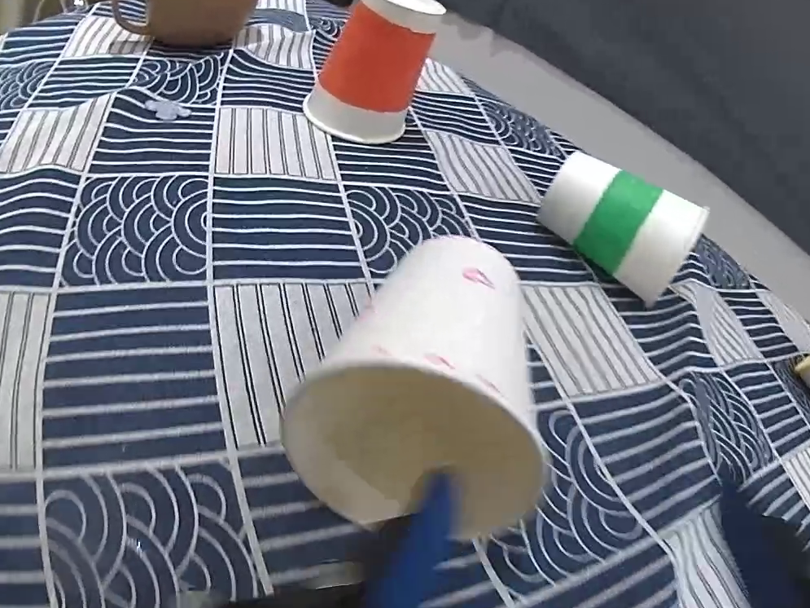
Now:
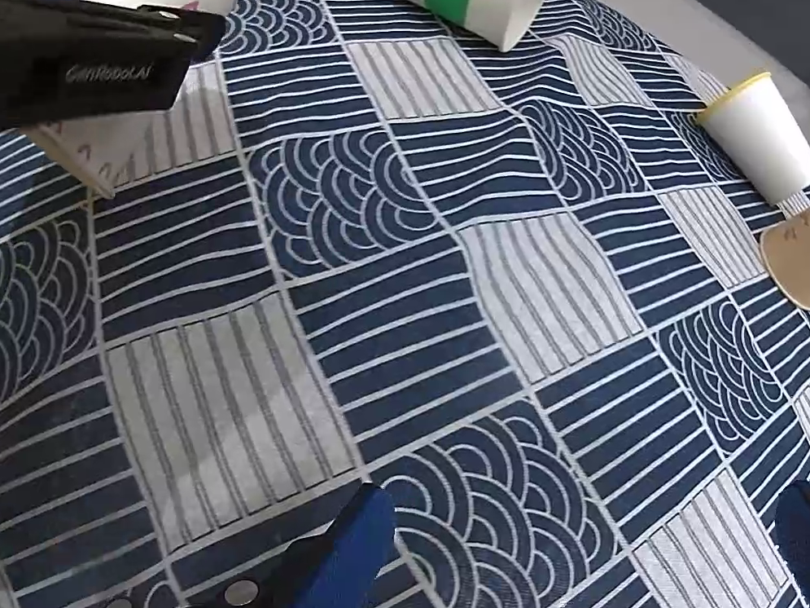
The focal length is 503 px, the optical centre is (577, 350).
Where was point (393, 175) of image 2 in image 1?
[588, 469]
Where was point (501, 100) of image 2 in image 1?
[658, 370]
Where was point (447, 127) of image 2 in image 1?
[622, 406]
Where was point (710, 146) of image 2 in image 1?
[807, 395]
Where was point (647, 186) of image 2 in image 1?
[775, 454]
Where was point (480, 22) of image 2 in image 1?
[635, 276]
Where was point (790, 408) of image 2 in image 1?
out of view
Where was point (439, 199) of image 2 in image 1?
[635, 498]
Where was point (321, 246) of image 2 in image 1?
[540, 558]
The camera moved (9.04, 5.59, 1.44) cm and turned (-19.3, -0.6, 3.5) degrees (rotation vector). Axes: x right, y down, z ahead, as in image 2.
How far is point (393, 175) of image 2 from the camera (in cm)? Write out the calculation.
In image 1: (588, 469)
Lens distortion: too large to triangulate
Estimated depth ≈ 20.4 cm
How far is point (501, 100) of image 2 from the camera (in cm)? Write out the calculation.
In image 1: (658, 370)
Lens distortion: too large to triangulate
Estimated depth ≈ 26.0 cm
